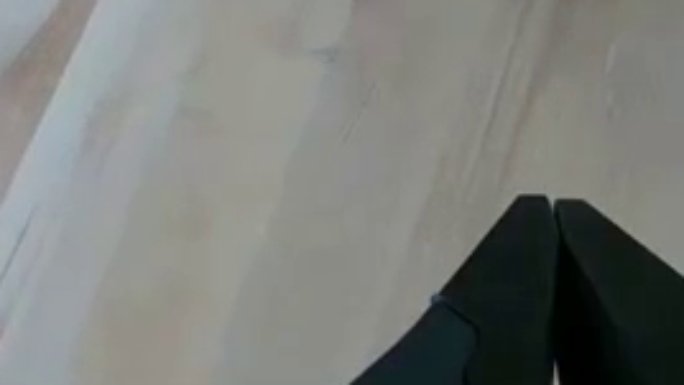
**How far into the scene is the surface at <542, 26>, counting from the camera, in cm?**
25.6 cm

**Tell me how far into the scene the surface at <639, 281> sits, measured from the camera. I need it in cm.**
7.8 cm

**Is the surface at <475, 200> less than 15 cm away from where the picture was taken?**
no

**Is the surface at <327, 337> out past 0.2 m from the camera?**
yes

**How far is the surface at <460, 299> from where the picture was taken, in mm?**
76 mm

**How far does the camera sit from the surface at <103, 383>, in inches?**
10.8 in

